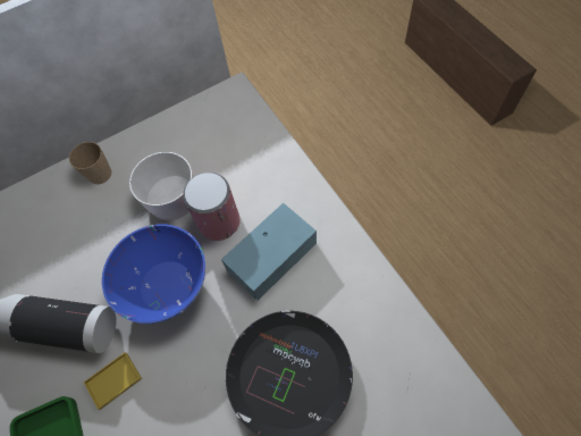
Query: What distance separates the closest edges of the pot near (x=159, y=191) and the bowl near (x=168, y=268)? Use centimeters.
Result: 3.5
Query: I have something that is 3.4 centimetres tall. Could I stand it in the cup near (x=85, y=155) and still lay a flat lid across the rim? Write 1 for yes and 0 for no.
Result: 1
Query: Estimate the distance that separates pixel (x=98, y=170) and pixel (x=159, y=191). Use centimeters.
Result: 11.2
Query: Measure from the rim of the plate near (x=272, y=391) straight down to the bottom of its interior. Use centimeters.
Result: 1.6
